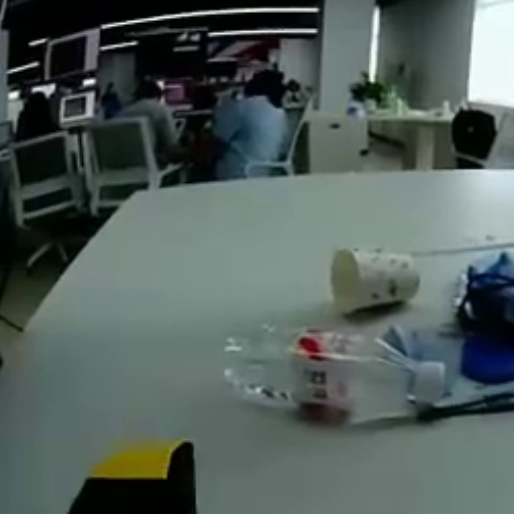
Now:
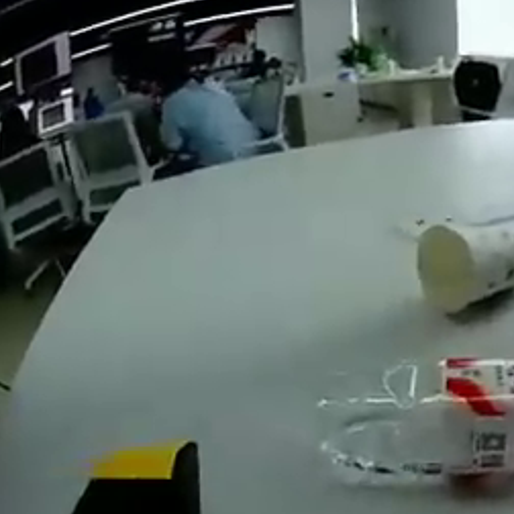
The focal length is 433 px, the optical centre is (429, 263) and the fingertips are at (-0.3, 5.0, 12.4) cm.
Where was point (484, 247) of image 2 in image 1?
[372, 267]
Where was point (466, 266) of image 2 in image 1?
[355, 279]
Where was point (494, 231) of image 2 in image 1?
[388, 257]
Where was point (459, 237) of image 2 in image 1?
[353, 256]
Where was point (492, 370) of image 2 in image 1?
[330, 337]
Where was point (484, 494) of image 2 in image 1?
[318, 420]
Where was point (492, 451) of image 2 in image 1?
[318, 385]
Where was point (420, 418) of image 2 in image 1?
[282, 358]
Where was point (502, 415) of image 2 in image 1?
[323, 361]
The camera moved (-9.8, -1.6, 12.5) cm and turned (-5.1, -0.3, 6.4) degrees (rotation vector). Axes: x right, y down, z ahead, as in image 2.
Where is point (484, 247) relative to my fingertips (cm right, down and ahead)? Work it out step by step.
Match in image 1: (372, 267)
Lens distortion: small
Without the rotation = (372, 267) rotated by (5.1, 0.3, -6.4) degrees = (373, 235)
Parallax in x = 373 − 484 = -111 px
Pixels from centre = 373 − 429 = -56 px
Depth = (focal length × move right − pixels from centre × move ahead) / parallax = (433 × (-9.8) − (-56) × 12.5) / (-111) = (-4243.4 − (-700)) / (-111) = -3543.4 / (-111) = 31.9 cm
Right of the camera = (x − centre x) × depth / focal length = (484 − 429) × 31.9 / 433 = 4.1 cm
Down from the camera = (y − centre y) × depth / focal length = (247 − 263) × 31.9 / 433 = -1.2 cm
From the fingertips = (right, down, depth) − fingertips = (4.1, -1.2, 31.9) − (-0.3, 5.0, 12.4) = (4.4, -6.2, 19.5) cm
Is that point where the fingertips would close? no
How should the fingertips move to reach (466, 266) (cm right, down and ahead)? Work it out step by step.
Match in image 1: (355, 279)
Lens distortion: small
Without the rotation = (355, 279) rotated by (5.1, 0.3, -6.4) degrees = (357, 249)
Parallax in x = 357 − 466 = -109 px
Pixels from centre = 357 − 429 = -72 px
Depth = (focal length × move right − pixels from centre × move ahead) / parallax = (433 × (-9.8) − (-72) × 12.5) / (-109) = (-4243.4 − (-900)) / (-109) = -3343.4 / (-109) = 30.7 cm
Right of the camera = (x − centre x) × depth / focal length = (466 − 429) × 30.7 / 433 = 2.6 cm
Down from the camera = (y − centre y) × depth / focal length = (266 − 263) × 30.7 / 433 = 0.2 cm
From the fingertips = (right, down, depth) − fingertips = (2.6, 0.2, 30.7) − (-0.3, 5.0, 12.4) = (2.9, -4.8, 18.3) cm
Is that point where the fingertips would close? no
